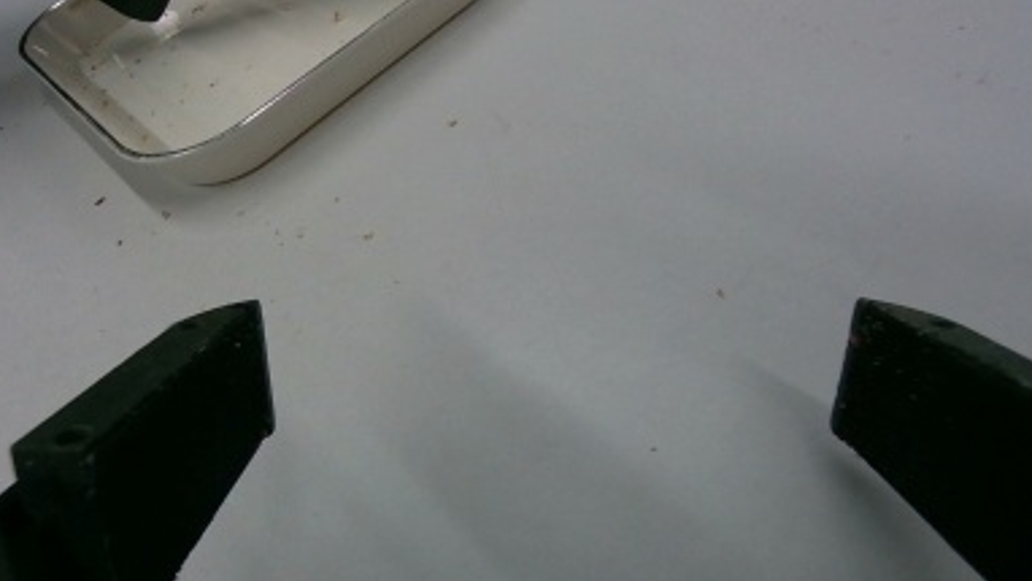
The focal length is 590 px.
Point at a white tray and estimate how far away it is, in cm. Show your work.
Pixel: (187, 93)
Opposite edges: (64, 109), (454, 13)
Size in pixels = sqrt((454 - 64)**2 + (109 - 13)**2) = 402 px
Real size ~ 12.9 cm
Distance from the camera = focal length * real size / size in pixels = 590 * 12.9 / 402 = 18.9 cm
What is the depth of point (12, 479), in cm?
12.1
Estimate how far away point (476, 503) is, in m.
0.108
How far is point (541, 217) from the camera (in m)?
0.145
